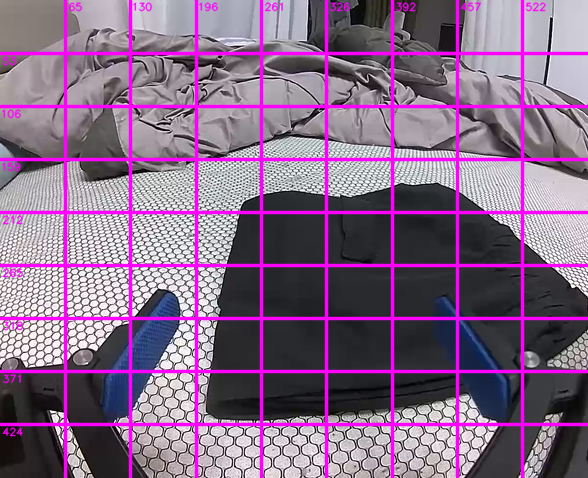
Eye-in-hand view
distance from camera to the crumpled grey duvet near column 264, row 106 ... 0.66 metres
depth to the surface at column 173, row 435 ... 0.17 metres
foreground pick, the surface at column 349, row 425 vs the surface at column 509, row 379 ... the surface at column 509, row 379
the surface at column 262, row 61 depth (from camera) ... 0.76 metres
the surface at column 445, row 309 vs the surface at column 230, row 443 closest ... the surface at column 445, row 309
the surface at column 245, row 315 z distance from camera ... 0.24 metres
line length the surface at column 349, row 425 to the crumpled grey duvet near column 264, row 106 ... 0.66 metres
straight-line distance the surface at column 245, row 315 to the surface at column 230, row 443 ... 0.10 metres
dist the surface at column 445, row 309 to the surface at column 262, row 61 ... 0.86 metres
